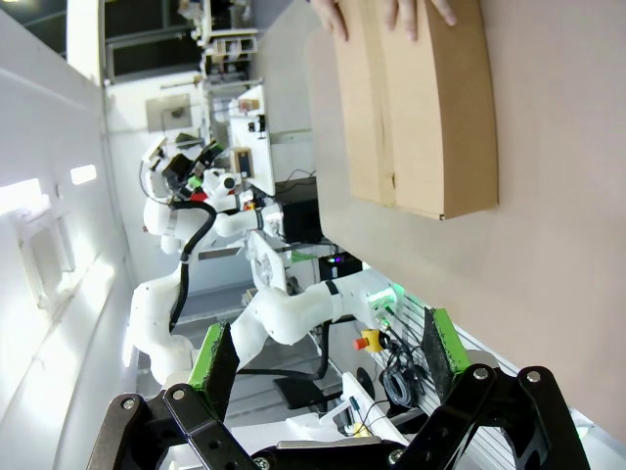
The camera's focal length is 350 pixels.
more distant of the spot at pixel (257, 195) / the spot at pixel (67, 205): The spot at pixel (67, 205).
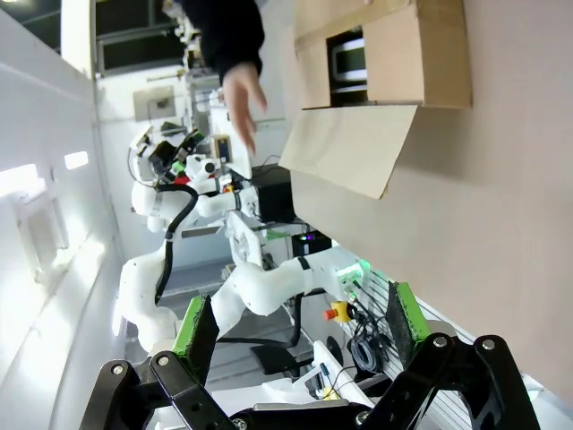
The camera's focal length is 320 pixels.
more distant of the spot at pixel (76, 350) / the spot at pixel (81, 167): The spot at pixel (81, 167).
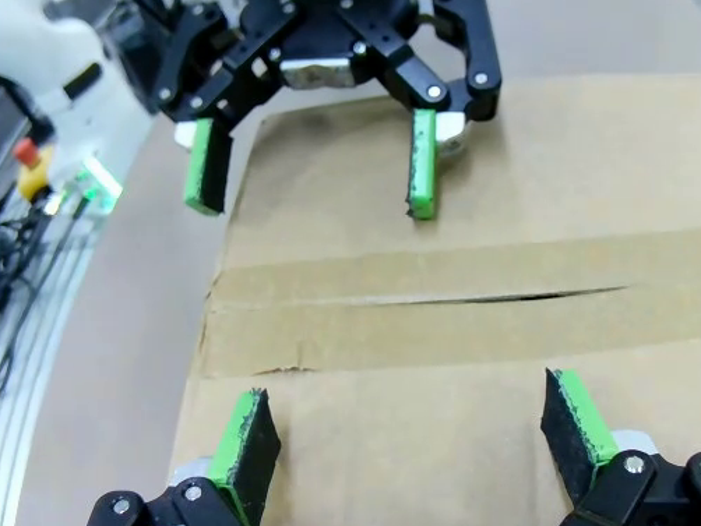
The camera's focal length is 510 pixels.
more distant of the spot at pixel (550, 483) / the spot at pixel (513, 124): The spot at pixel (513, 124).
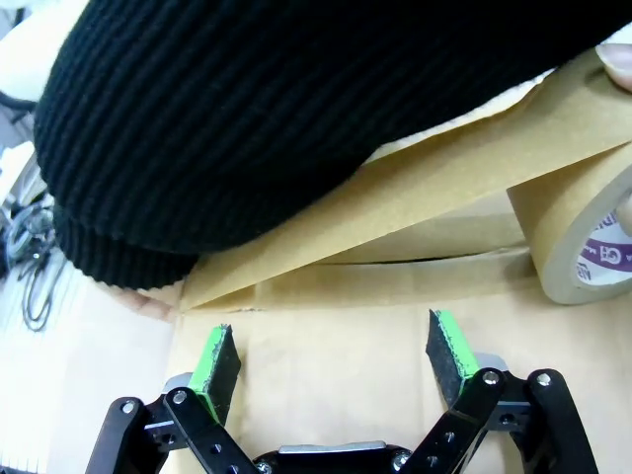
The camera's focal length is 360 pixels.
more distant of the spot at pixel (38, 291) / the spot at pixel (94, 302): The spot at pixel (38, 291).
